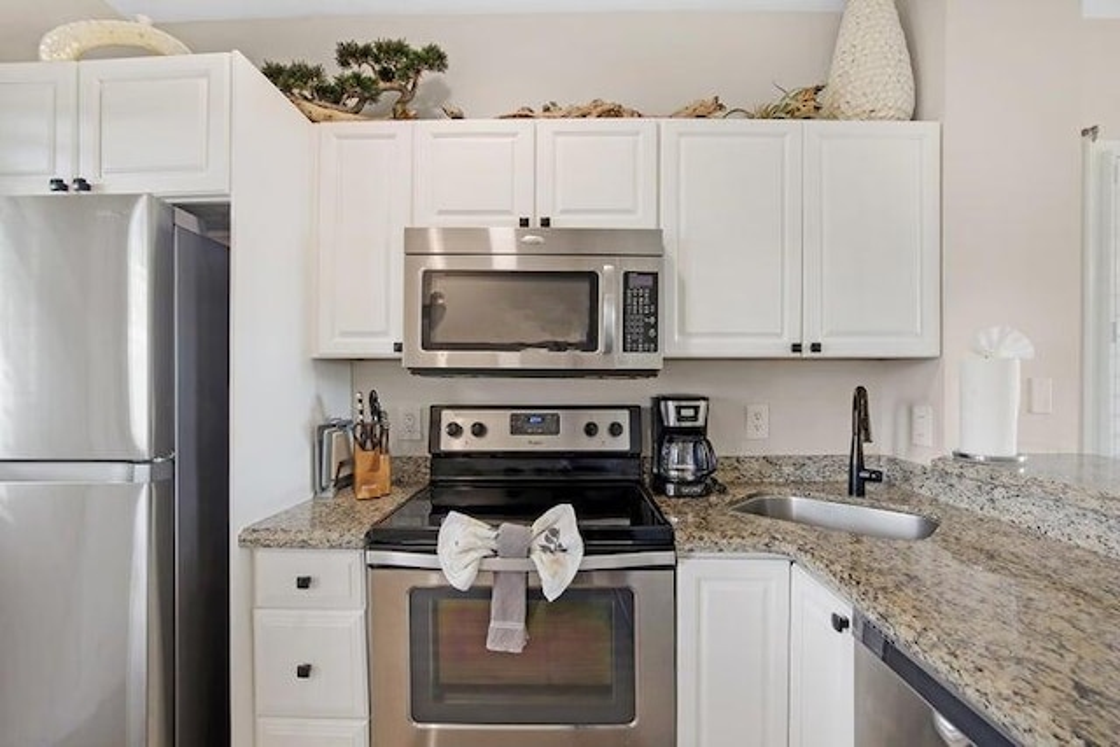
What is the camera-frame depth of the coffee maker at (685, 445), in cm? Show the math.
Opposite edges: (685, 395), (685, 497)
Physical span across the line of sight ≈ 34.4 cm
Span in the image = 497 − 395 = 102 px
Focal length ≈ 570 px
Depth = focal length × physical span ÷ span in the image = 570 × 34.4 ÷ 102 = 192.2 cm
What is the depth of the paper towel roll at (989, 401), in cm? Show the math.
Opposite edges: (991, 357), (987, 458)
Physical span across the line of sight ≈ 28.7 cm
Span in the image = √((991 − 987)² + (458 − 357)²) = 101 px
Depth = focal length × physical span ÷ span in the image = 570 × 28.7 ÷ 101 = 162.0 cm
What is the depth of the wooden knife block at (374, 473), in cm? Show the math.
Opposite edges: (372, 449), (372, 499)
Physical span across the line of sight ≈ 16.4 cm
Span in the image = 499 − 449 = 50 px
Depth = focal length × physical span ÷ span in the image = 570 × 16.4 ÷ 50 = 187.0 cm
